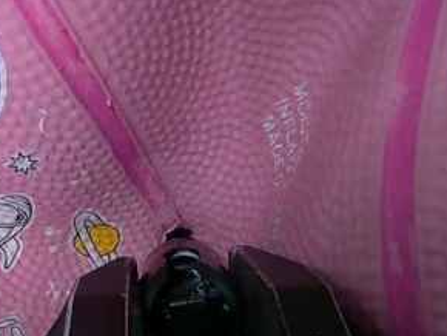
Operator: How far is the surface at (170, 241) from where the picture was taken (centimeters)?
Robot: 10.9 centimeters
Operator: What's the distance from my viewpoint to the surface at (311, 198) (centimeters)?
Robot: 9.5 centimeters
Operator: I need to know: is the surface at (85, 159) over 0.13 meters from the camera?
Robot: no
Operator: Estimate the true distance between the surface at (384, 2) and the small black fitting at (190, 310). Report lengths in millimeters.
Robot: 51 millimeters
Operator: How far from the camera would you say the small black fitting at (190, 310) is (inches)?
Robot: 3.6 inches
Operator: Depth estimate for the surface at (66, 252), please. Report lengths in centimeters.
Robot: 10.5 centimeters
